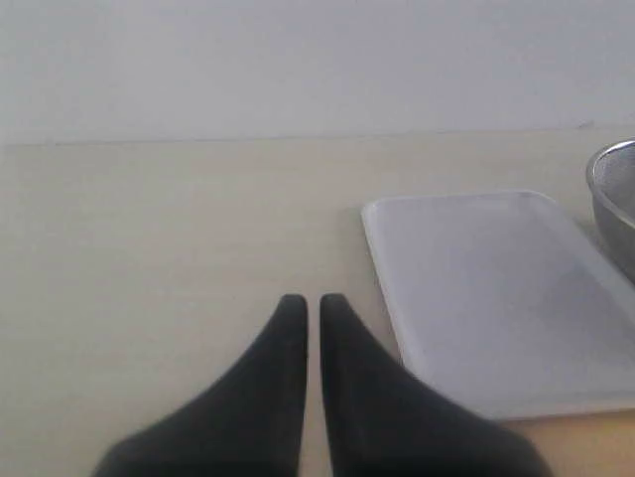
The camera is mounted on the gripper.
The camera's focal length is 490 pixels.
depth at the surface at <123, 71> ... 0.585 m
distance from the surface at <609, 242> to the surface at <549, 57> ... 0.309 m
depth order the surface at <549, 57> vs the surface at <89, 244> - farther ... the surface at <549, 57>
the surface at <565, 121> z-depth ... 0.635 m
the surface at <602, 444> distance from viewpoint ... 0.272 m
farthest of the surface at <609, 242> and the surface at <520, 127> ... the surface at <520, 127>
